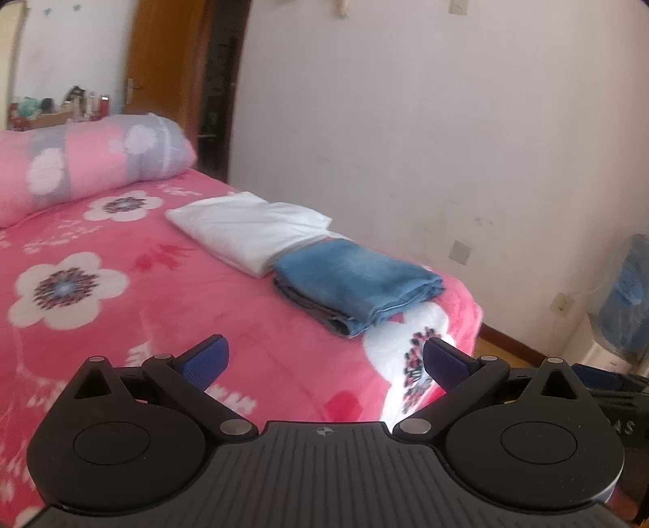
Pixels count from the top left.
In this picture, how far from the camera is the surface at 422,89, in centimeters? 111.7
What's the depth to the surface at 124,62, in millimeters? 1603
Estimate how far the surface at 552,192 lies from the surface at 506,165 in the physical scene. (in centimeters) 22.6
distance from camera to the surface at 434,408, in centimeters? 6.7
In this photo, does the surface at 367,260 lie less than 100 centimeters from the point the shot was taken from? yes
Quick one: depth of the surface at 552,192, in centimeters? 92.5
